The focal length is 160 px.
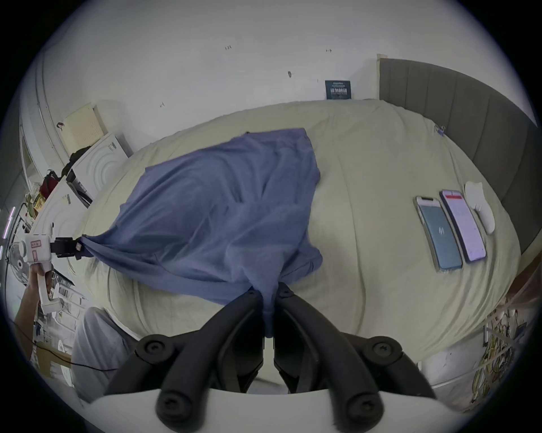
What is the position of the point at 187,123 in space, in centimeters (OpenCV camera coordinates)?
(-65.2, -73.4, 100.5)

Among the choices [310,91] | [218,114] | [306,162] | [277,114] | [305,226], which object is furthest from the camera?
[218,114]

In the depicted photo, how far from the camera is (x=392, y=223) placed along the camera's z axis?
0.669 feet

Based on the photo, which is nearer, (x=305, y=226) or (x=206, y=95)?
(x=305, y=226)

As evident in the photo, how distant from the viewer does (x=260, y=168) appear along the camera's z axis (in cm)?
30.4

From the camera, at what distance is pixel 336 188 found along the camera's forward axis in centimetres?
26.8

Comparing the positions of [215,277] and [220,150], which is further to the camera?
[220,150]

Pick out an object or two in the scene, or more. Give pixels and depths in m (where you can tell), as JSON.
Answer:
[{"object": "grey headboard", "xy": [468, 118]}, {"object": "shirt", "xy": [217, 210], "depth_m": 0.260}]

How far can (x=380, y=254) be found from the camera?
0.596ft

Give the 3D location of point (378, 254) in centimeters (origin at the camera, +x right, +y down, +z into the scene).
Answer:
(14.7, 5.2, 18.2)

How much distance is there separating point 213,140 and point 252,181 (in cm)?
39.8

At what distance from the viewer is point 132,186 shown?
19.58 inches

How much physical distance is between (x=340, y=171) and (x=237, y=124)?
547 millimetres

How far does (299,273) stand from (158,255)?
0.718ft

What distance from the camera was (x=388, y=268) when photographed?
0.168 meters

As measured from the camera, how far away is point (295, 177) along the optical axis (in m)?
0.281

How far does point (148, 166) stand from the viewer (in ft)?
1.935

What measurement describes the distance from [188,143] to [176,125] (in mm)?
684
